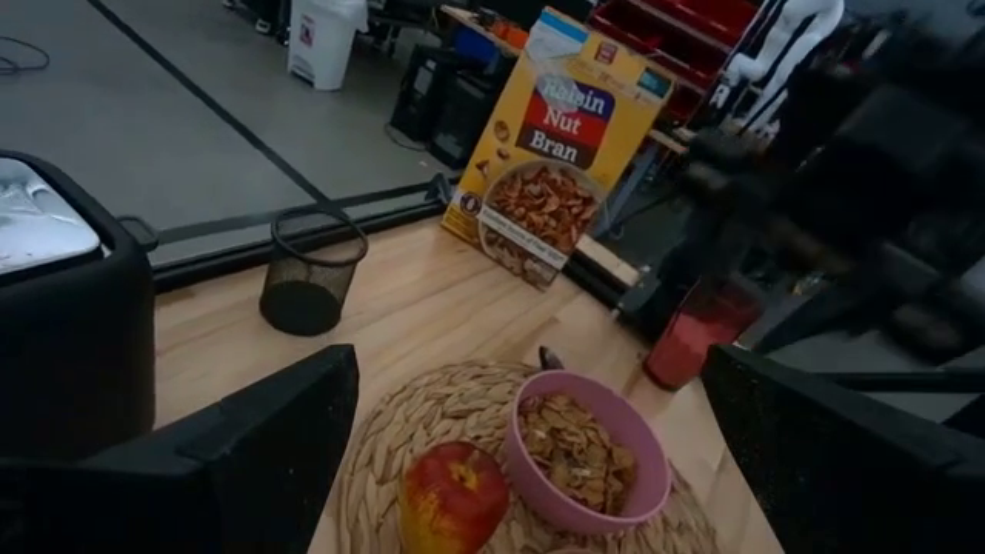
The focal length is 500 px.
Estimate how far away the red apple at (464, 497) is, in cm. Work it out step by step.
True size ≈ 7.5 cm
Endpoints: (399, 497), (508, 497)
Apparent size = 508 - 399 = 109 px
Distance = focal length × true size / apparent size = 500 × 7.5 / 109 = 34.4 cm
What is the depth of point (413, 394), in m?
0.487
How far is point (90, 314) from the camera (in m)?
0.251
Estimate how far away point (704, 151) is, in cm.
32.3
